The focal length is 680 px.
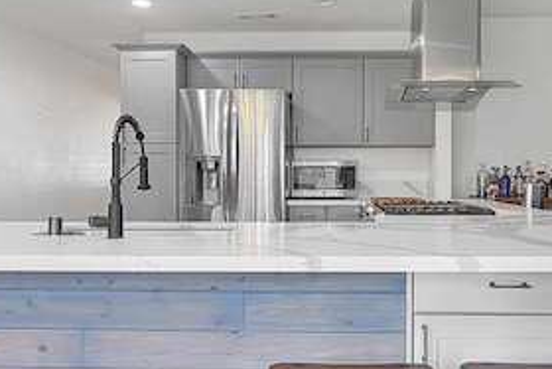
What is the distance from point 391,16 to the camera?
198 inches

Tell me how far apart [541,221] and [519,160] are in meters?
3.03

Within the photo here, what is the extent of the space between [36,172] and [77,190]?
1.06 metres

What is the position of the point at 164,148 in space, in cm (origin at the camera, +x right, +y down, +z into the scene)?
(-84, -27, 527)

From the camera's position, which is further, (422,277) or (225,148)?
(225,148)

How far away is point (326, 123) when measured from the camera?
553 centimetres

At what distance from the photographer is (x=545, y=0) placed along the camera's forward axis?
5.32 m

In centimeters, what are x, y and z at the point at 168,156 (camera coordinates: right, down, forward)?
(-81, -21, 527)

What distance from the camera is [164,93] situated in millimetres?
5290

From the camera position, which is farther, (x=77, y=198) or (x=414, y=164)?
(x=77, y=198)

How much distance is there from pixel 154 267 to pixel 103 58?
6.19 m

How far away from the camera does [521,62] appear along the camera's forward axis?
562 cm

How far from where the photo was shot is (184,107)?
528 cm

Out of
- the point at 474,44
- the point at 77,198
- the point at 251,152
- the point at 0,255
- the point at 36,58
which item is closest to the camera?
the point at 0,255

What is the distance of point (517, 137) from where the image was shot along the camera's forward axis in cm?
562

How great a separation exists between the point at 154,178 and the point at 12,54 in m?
1.80

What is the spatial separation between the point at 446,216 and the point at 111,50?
15.7ft

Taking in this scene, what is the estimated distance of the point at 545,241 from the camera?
1961mm

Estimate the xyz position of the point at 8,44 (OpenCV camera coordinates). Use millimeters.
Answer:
(-2233, -1181, 5862)

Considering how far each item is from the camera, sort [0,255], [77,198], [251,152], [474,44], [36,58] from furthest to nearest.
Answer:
[77,198] → [36,58] → [251,152] → [474,44] → [0,255]

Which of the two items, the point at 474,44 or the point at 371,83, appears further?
the point at 371,83

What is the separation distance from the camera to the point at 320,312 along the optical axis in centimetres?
202

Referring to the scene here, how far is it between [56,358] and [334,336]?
0.84 meters
